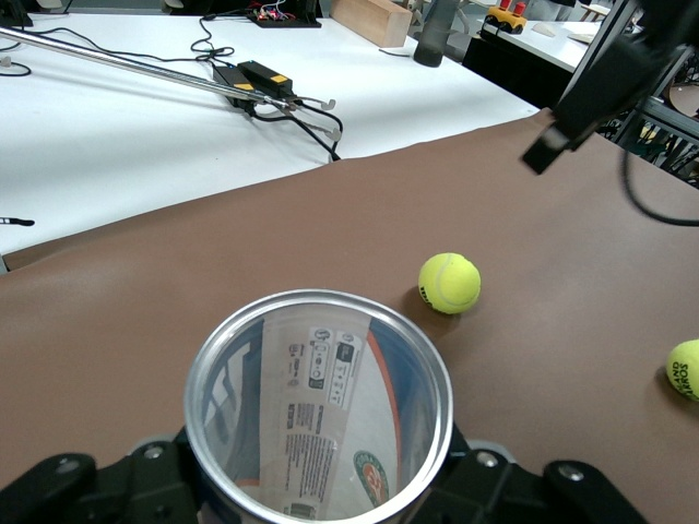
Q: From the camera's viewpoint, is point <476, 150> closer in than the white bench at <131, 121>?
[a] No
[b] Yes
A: a
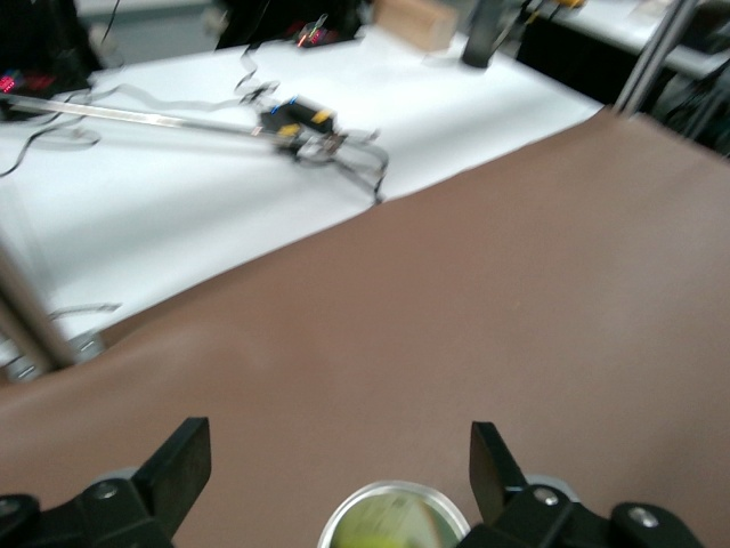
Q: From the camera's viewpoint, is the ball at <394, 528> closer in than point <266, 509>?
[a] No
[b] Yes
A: b
